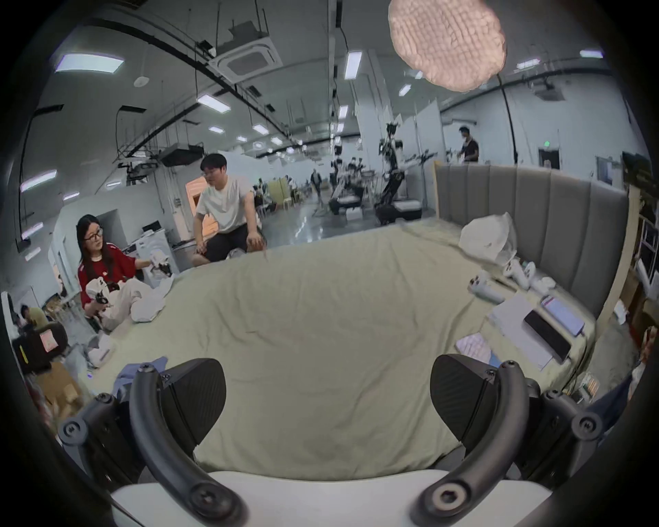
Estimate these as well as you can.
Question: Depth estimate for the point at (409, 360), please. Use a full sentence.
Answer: The distance from the camera to the point at (409, 360) is 35 cm.

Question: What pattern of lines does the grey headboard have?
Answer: The headboard is divided into padded panels by vertical seams.

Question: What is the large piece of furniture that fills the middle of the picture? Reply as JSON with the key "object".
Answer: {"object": "bed"}

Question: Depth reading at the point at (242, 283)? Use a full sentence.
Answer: From where the picture was taken, the point at (242, 283) is about 83 cm away.

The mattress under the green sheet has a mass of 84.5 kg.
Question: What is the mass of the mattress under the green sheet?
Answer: The mattress has a mass of 84.5 kg.

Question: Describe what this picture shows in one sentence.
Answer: A fisheye view over two dark gripper arms shows a bed with a pale green sheet in a large indoor workspace, with two people at its far left side and robotic equipment in the background.

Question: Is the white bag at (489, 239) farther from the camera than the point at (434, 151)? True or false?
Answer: false

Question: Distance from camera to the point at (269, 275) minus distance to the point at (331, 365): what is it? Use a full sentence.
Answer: Behind the point at (331, 365), at a greater camera distance, sits the point at (269, 275), by 46 cm.

